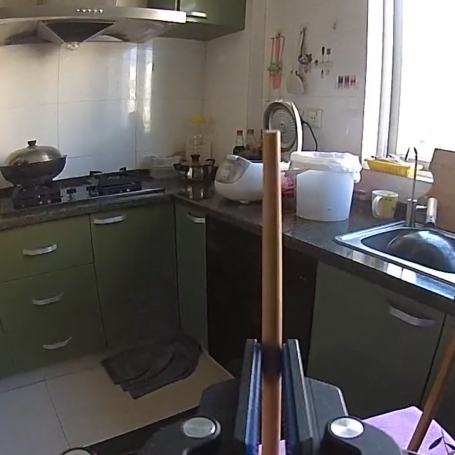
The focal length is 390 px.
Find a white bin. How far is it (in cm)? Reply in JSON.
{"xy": [327, 175], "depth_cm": 123.7}
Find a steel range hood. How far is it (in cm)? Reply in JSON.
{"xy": [77, 11], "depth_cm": 123.3}
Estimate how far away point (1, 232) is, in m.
1.25
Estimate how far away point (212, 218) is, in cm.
146.7
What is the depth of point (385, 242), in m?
1.12
